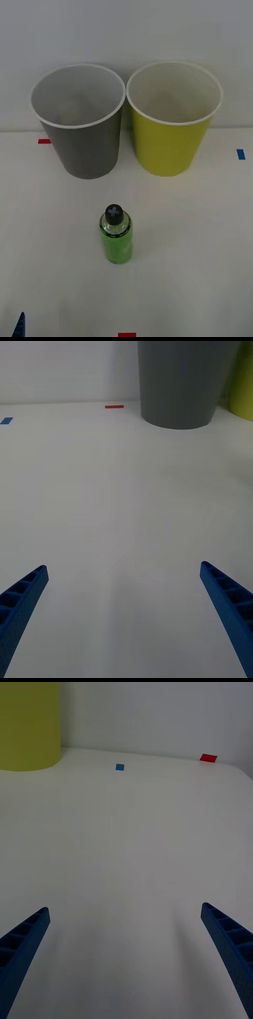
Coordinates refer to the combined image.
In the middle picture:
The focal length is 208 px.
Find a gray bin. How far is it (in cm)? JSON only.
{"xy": [184, 383], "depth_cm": 34.9}
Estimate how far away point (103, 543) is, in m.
0.219
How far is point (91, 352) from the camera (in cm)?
45.5
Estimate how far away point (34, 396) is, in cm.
50.7
